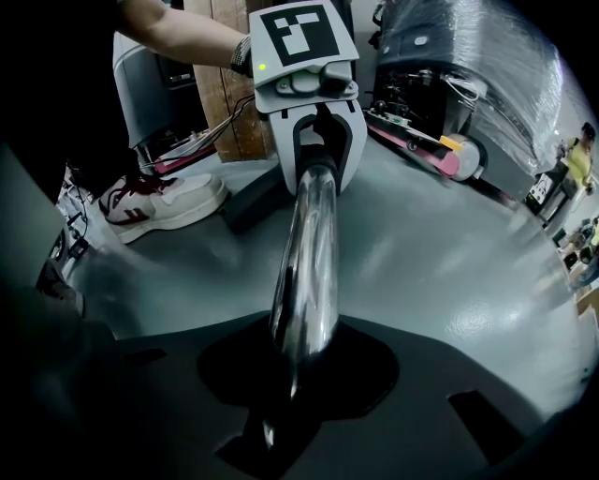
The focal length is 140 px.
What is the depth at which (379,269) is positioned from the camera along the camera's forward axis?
0.473 ft

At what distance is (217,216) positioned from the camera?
0.690 feet

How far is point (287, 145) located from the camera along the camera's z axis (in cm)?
13.2

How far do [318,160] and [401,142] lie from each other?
0.404 meters

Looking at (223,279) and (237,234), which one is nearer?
(223,279)

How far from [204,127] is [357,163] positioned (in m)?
0.612

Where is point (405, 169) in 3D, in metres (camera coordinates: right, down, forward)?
(0.282, -0.194, 0.306)

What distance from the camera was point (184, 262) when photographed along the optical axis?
15.9 centimetres

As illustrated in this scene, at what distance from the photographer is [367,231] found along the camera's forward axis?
17.9 centimetres

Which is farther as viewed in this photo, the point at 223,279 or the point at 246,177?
the point at 246,177

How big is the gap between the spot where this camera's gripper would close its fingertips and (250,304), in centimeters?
4.7

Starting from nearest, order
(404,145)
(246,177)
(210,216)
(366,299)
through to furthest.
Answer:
(366,299) < (210,216) < (246,177) < (404,145)

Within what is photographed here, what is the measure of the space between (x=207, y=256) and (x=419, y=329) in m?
0.254

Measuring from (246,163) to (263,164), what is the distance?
0.055m

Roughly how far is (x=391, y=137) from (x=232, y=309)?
0.593 m

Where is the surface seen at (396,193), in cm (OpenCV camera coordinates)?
(18.3, -9.1, 23.4)

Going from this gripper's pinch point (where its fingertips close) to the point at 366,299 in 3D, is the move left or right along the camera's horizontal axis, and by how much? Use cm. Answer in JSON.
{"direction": "right", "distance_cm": 7.1}

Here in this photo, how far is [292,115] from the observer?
11.6 centimetres

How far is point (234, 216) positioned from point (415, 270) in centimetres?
22.7

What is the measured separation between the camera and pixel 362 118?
12.1 centimetres

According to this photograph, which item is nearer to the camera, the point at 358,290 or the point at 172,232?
the point at 358,290

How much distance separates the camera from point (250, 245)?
0.563 feet

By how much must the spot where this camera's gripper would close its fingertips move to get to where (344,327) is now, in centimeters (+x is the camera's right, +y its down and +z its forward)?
(3.4, -0.1, -3.0)

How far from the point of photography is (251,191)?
0.545 ft

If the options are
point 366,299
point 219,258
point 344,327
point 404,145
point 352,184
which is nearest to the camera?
point 344,327

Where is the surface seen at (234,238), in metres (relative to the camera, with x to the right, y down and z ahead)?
(-0.089, -0.003, 0.179)

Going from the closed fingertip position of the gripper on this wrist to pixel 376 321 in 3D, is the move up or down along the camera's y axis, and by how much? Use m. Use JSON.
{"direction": "down", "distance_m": 0.021}
